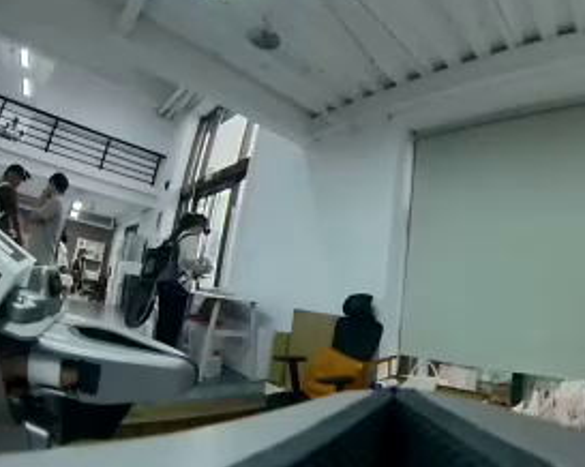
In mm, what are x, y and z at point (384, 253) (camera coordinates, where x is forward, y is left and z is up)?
(2343, -672, -155)

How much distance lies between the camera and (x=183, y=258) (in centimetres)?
315.2

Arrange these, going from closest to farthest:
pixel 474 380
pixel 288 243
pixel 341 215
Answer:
pixel 474 380, pixel 341 215, pixel 288 243

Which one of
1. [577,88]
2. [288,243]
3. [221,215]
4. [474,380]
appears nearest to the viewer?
[577,88]

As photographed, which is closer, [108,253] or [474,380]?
[474,380]

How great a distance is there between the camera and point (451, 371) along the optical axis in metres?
2.314

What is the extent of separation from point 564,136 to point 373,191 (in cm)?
151.4

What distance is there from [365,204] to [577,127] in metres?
1.715

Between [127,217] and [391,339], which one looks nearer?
[391,339]

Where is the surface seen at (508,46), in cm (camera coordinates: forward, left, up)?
(171.1, -140.9, 134.5)

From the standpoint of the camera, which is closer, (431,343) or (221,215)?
(431,343)

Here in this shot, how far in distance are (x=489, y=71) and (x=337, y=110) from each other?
5.006ft

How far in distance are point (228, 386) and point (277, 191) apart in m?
2.038

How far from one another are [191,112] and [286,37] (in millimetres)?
6047

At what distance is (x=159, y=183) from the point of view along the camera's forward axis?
7943 mm

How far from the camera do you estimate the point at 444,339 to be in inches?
79.47

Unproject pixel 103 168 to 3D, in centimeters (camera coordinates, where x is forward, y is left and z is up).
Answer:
(734.9, 432.4, 141.8)

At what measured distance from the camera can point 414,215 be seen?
2.436 meters

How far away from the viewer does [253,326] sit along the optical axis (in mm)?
3125

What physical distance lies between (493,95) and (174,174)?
6.847 meters

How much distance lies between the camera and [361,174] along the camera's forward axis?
272.8cm

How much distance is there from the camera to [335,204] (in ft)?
9.501

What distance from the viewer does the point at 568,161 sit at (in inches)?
60.77
